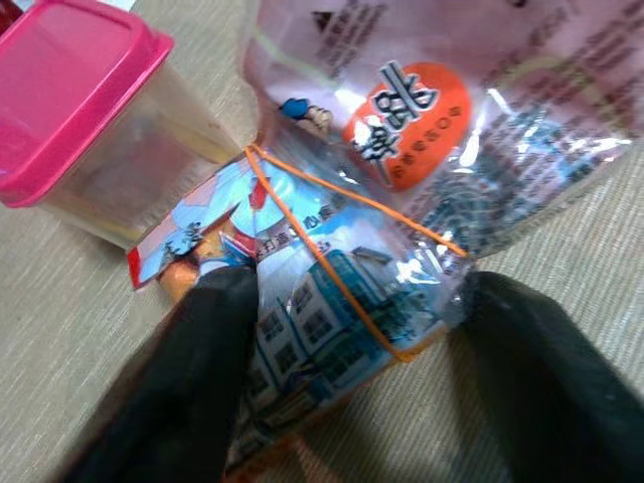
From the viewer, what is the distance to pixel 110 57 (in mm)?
104

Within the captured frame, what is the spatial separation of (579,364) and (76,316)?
0.509 ft

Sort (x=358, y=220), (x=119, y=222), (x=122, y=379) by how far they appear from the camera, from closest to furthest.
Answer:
(x=122, y=379), (x=358, y=220), (x=119, y=222)

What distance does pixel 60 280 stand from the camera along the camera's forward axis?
16.0cm

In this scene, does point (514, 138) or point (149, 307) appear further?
point (149, 307)

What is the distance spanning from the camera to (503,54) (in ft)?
0.239

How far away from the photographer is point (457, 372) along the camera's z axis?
0.096 meters

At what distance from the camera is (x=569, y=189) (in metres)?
0.073

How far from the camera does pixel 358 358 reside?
8.0 cm

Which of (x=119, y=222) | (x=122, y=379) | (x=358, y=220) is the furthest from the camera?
(x=119, y=222)

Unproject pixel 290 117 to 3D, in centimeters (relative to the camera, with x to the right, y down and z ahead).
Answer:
(-0.8, -2.8, 9.1)

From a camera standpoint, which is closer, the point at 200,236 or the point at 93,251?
the point at 200,236

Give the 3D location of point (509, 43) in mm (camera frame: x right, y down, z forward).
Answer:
(32, -35, 71)

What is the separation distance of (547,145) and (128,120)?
0.100 m

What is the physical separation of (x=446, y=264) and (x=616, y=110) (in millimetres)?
38

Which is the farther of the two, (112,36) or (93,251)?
(93,251)

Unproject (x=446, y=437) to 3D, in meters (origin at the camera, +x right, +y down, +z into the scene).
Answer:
(0.027, 0.044, 0.093)

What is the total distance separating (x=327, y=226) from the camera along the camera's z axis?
87 millimetres

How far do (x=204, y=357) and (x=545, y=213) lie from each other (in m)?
0.064

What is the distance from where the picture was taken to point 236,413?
78 millimetres

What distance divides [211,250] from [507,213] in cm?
6.9

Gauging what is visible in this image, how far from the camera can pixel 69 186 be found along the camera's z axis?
0.346 ft

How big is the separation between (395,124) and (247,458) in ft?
0.247
